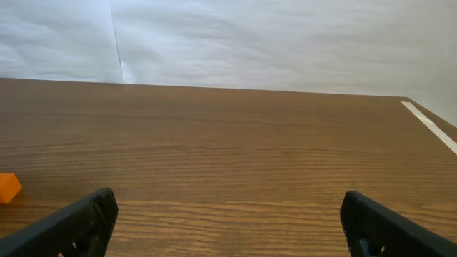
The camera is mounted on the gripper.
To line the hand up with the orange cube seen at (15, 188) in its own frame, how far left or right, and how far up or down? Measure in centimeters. left: 27.3 centimeters, then down: 13.1 centimeters
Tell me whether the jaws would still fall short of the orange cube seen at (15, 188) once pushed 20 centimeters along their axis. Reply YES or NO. NO
